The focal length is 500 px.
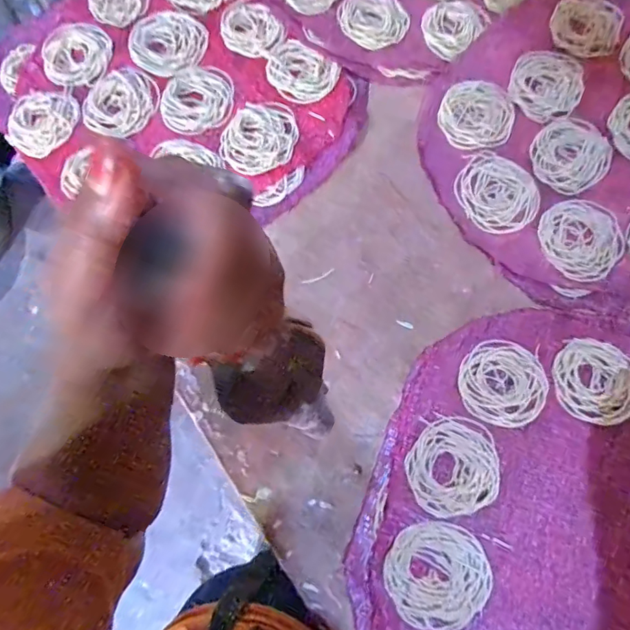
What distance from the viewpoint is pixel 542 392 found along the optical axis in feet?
1.447

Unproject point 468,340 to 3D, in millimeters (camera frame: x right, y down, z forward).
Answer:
(141, 21, 460)

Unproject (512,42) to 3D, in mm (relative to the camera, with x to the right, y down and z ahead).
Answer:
(216, -296, 514)

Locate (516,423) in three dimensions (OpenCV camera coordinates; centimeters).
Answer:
(17.4, 9.2, 43.8)

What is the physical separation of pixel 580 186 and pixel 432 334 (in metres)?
0.213

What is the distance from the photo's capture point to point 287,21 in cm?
52.1

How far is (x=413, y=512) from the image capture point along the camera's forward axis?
432mm

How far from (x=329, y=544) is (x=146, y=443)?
0.645 feet

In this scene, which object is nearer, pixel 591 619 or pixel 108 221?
pixel 108 221

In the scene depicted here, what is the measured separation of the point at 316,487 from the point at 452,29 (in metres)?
0.489

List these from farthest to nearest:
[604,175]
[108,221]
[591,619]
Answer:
[604,175] → [591,619] → [108,221]

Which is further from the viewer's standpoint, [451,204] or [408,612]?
[451,204]

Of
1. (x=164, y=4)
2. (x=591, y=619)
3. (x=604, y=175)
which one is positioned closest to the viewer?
(x=591, y=619)

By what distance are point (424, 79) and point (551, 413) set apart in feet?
1.169

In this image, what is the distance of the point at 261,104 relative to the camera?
505mm

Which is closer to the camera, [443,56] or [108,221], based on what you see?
[108,221]

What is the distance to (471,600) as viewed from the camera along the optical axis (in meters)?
0.416

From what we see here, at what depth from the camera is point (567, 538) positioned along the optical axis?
16.52 inches

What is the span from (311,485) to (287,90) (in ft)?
1.271

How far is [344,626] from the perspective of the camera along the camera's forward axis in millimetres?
425

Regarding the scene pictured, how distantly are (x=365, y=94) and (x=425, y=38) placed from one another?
0.317 ft

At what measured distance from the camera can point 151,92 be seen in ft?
1.688

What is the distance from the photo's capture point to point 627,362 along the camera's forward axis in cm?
44.1
